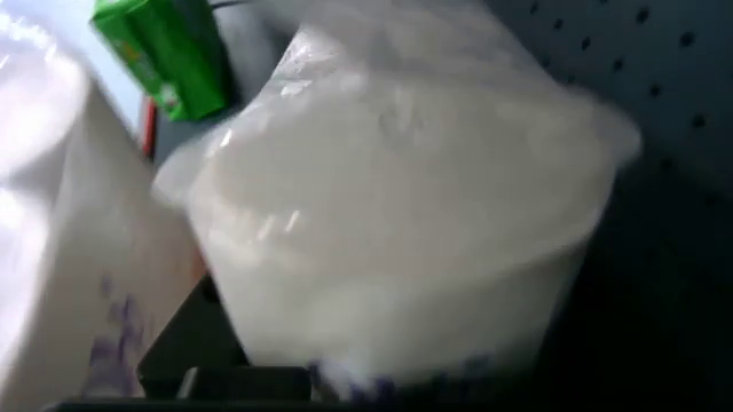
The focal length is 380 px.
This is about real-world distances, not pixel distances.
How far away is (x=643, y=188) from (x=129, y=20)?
0.377m

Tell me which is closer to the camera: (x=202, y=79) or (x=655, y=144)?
(x=655, y=144)

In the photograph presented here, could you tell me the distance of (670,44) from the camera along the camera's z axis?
18.0cm

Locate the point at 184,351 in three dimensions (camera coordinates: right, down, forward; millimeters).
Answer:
(-36, 30, 76)

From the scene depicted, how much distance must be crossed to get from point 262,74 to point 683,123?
36.7cm

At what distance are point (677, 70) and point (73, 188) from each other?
0.823 feet

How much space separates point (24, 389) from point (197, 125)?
337 millimetres

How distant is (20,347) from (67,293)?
1.6 cm

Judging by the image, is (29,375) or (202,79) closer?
(29,375)

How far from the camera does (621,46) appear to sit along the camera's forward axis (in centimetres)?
20.2

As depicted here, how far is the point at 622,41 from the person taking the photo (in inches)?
7.93

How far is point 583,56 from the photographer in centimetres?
22.5

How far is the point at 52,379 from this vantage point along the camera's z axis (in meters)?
0.081

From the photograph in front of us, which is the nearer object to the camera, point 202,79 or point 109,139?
point 109,139

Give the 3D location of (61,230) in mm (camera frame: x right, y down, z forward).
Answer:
(-78, 7, 97)

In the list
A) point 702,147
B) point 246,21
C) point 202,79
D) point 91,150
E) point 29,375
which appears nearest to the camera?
point 29,375

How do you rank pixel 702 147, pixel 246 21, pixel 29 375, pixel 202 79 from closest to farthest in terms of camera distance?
pixel 29 375, pixel 702 147, pixel 202 79, pixel 246 21

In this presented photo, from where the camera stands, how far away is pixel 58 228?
0.096m

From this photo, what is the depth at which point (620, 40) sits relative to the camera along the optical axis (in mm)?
202

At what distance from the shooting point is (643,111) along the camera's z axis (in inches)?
7.72

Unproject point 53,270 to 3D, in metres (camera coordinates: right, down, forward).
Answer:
(-0.074, 0.016, 0.090)

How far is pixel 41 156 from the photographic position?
10.7 cm

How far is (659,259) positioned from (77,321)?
250 millimetres
